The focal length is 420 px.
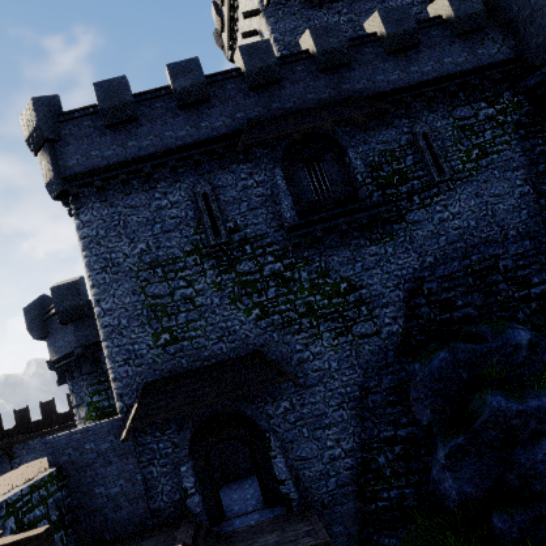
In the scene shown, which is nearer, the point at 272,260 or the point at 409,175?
the point at 272,260

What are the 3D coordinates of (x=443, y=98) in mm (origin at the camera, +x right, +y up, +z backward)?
(6996, 7271, -18604)

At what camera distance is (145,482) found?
14.0m

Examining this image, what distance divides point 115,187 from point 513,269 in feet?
51.1

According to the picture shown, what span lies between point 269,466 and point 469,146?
1499 centimetres

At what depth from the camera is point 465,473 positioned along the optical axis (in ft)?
40.2

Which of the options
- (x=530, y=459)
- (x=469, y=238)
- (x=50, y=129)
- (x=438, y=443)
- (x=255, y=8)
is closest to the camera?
(x=530, y=459)

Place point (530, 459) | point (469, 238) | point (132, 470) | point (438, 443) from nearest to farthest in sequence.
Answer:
point (530, 459) < point (438, 443) < point (132, 470) < point (469, 238)

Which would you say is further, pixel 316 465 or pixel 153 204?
pixel 153 204

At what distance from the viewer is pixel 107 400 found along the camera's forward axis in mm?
18937

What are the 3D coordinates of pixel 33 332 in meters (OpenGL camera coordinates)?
(-12.51, -3.09, -20.43)

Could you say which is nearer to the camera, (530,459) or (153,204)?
(530,459)

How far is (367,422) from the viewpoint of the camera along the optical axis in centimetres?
1511

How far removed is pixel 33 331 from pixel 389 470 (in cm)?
1781

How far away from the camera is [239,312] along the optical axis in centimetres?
1566

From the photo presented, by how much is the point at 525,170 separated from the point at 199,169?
519 inches

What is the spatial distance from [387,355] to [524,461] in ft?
17.1

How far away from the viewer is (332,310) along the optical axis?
1608 cm

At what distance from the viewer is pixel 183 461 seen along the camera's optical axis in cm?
1416

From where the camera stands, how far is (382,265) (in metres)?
16.7

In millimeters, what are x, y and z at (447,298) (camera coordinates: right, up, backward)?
(6375, -972, -16337)

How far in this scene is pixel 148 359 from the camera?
1488 cm

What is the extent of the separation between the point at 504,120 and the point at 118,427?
64.2 feet
